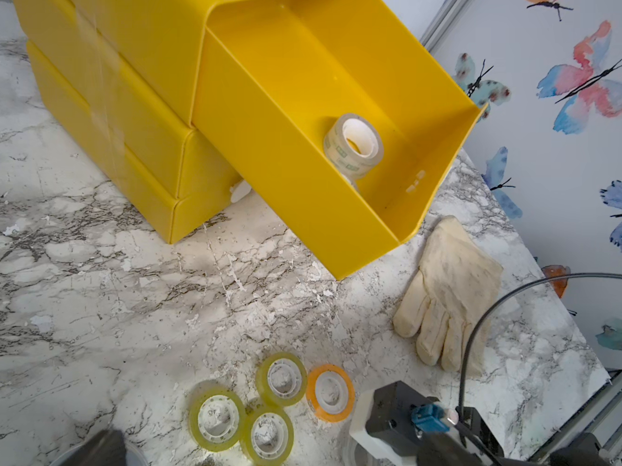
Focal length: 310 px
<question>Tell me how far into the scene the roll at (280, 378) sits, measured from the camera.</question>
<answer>31.7 cm</answer>
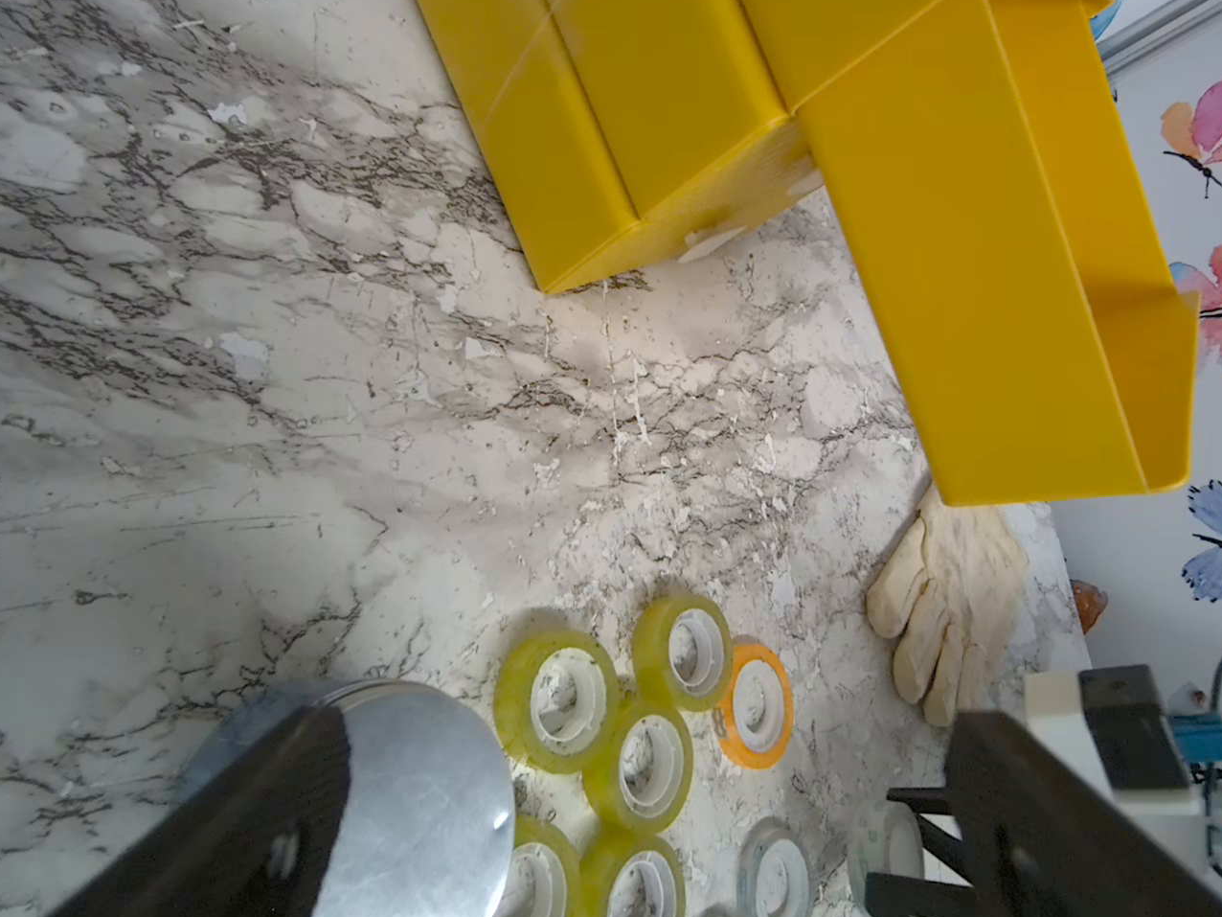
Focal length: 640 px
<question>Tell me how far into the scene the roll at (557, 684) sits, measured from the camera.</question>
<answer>26.0 cm</answer>
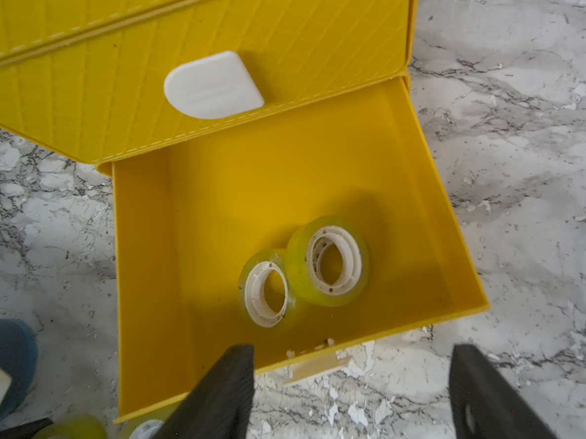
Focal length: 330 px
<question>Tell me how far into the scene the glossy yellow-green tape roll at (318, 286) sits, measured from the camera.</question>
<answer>18.1 cm</answer>
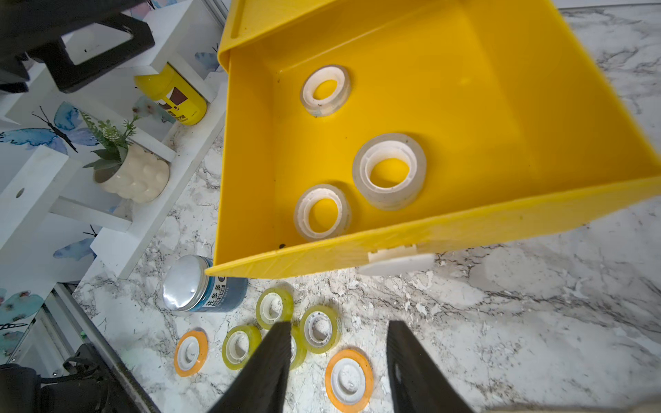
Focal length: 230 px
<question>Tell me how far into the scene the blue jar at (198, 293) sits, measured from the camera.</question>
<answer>27.2 cm</answer>
